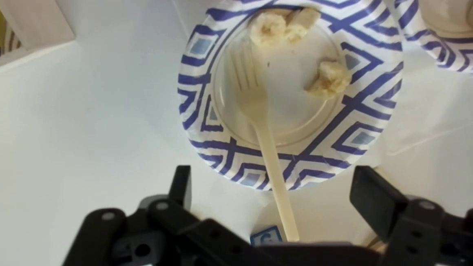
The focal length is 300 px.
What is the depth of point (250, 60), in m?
0.217
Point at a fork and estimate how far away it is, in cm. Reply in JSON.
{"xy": [242, 64], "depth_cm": 21.8}
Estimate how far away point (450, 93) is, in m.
0.241
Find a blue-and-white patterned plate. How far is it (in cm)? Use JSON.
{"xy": [323, 142], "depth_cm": 23.2}
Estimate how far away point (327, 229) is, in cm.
29.1
